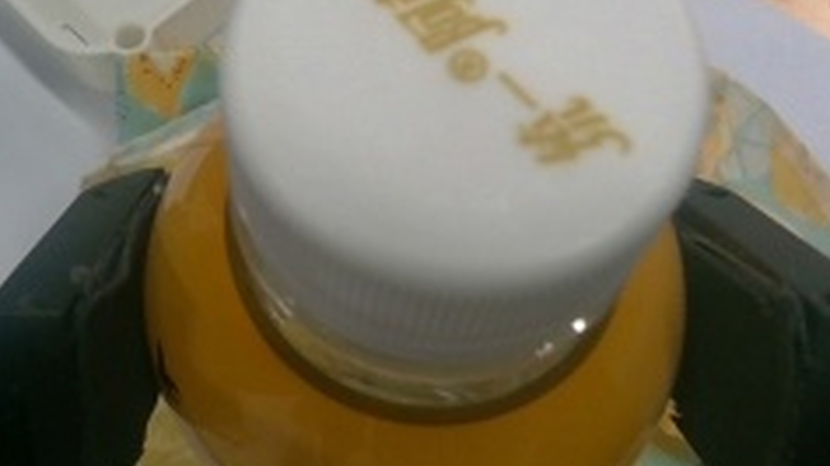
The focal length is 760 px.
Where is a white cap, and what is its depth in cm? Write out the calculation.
Position in the image: (467, 71)
Opposite edges: (229, 122), (702, 122)
Size in pixels = 702 - 229 = 473 px
True size ≈ 3.3 cm
Distance from the camera = focal length × true size / size in pixels = 760 × 3.3 / 473 = 5.3 cm
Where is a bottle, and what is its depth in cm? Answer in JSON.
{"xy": [415, 271], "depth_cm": 4.9}
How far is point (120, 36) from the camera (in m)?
0.303
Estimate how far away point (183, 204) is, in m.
0.084
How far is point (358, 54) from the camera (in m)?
0.055
